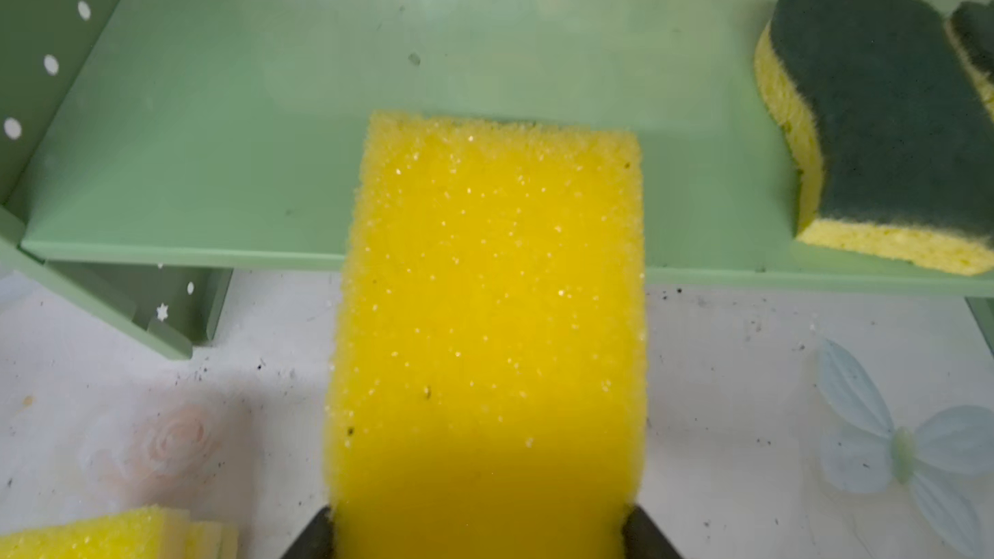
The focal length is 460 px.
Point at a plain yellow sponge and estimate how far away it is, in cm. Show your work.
Location: (488, 298)
Edge pixels: (330, 384), (646, 384)
Size in pixels = 646 - 330 = 316 px
Actual size ≈ 6.5 cm
Distance = focal length · actual size / size in pixels = 460 · 6.5 / 316 = 9.5 cm
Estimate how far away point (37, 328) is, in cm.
26.8
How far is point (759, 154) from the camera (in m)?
0.184
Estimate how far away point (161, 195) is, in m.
0.162
